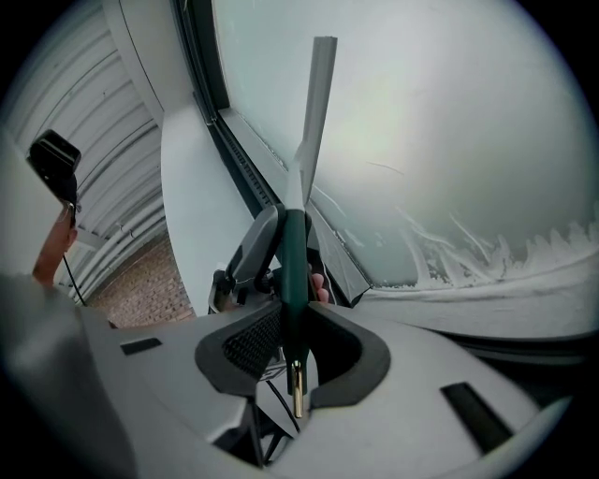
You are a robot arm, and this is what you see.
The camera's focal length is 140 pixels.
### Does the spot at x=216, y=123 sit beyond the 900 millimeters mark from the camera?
Nope.

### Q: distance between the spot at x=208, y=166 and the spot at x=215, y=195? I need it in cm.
13.6

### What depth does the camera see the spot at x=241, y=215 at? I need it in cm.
34.9

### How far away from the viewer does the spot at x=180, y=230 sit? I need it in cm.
32.9

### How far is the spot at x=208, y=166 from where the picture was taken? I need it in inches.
15.8

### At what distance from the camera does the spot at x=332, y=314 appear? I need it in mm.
79

